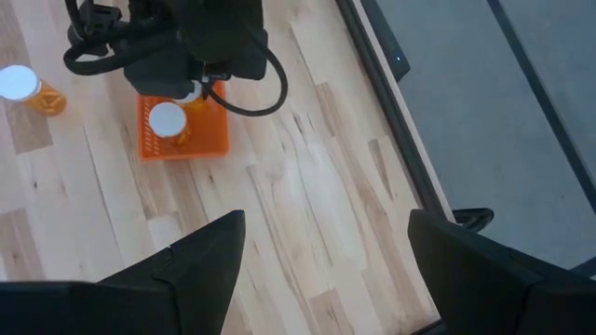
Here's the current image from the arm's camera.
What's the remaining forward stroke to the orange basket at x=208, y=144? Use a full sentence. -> In the pointing direction, the distance still to close between the jaws and the orange basket is 13.4 inches.
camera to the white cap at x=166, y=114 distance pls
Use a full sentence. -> In camera coordinates, the white cap at x=166, y=114 has a depth of 15.2 inches.
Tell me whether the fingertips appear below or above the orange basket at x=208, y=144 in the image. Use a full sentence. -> In the image, the fingertips are below the orange basket at x=208, y=144.
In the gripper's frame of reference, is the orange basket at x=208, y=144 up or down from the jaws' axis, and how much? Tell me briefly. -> Go 2.7 inches down.
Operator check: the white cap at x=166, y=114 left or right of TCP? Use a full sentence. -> To line up with the white cap at x=166, y=114, the gripper must shift left.
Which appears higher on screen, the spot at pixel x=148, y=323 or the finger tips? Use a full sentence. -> The finger tips are higher in the image.
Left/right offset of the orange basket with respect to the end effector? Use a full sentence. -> Laterally, the orange basket lies away from the gripper tips by 5.8 inches left.
